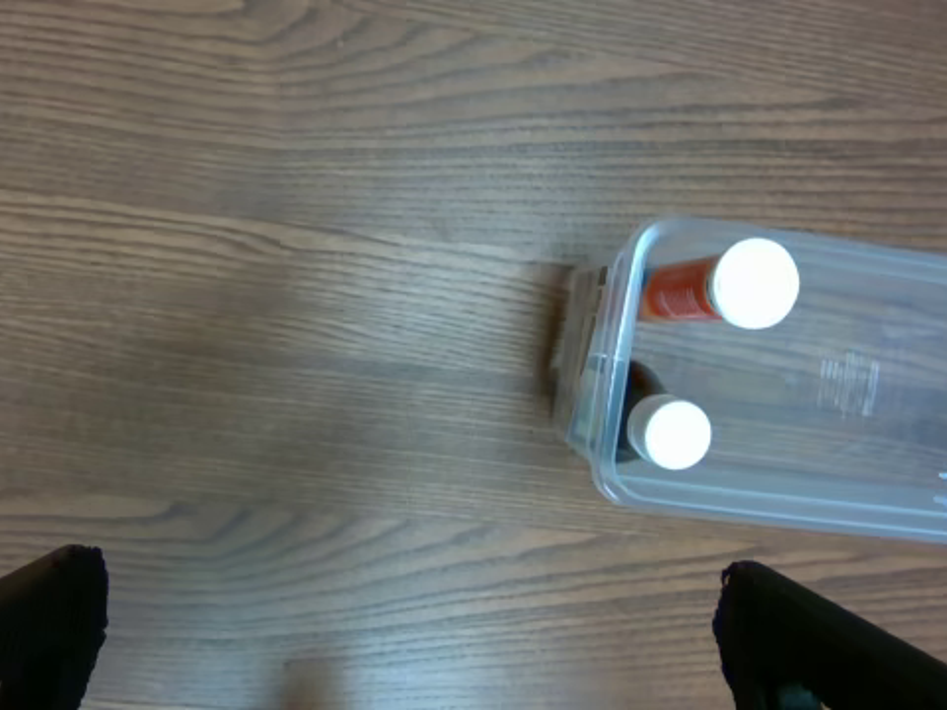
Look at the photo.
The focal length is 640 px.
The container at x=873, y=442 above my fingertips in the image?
Yes.
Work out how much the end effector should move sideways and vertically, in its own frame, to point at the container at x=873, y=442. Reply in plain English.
You'd move 298 millimeters to the right and 158 millimeters down.
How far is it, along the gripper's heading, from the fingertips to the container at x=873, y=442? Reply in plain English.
Close to 273 millimeters.
